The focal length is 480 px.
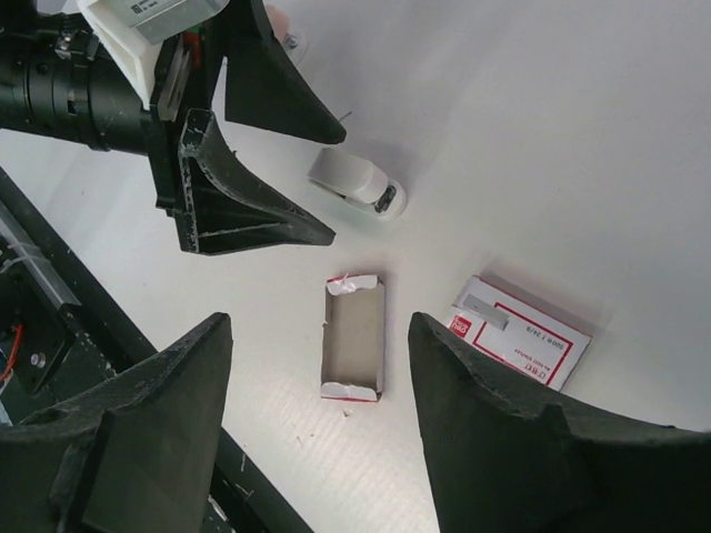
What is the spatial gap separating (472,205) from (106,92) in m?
0.206

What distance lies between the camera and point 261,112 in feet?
0.963

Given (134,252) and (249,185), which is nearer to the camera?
(249,185)

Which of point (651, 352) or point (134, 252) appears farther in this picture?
point (134, 252)

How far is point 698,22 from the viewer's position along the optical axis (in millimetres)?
264

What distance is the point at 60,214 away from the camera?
0.467m

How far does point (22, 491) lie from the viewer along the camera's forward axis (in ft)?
0.156

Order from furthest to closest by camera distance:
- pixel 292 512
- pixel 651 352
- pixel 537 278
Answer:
pixel 292 512 > pixel 537 278 > pixel 651 352

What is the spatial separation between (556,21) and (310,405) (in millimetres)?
283

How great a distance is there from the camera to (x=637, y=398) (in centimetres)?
23.8

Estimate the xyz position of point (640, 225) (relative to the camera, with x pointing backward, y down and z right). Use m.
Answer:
(-0.254, -0.021, 0.146)

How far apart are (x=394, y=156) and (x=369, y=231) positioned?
2.12 inches

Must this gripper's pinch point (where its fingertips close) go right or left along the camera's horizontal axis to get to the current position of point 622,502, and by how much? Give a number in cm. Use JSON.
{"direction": "right", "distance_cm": 4.0}

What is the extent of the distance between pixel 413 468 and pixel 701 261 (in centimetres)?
18.1

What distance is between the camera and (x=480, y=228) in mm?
288

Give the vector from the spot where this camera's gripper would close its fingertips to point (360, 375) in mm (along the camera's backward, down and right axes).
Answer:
(-148, 51, 14)

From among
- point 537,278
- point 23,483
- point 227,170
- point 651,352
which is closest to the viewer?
point 23,483

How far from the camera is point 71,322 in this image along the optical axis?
41.2 centimetres

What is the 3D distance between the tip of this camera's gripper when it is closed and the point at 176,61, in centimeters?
13.1

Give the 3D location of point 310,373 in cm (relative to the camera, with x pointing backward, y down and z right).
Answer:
(-31.3, 7.1, -3.0)

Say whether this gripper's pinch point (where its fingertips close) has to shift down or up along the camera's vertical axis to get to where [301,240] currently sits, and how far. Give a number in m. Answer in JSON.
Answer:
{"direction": "up", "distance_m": 0.032}

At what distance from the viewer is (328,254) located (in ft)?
1.073

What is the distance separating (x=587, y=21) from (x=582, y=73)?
34mm

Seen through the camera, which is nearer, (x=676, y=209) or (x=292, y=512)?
(x=676, y=209)

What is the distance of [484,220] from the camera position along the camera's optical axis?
11.33 inches

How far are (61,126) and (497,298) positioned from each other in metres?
0.234

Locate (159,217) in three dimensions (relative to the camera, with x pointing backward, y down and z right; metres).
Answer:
(-0.405, -0.043, -0.171)
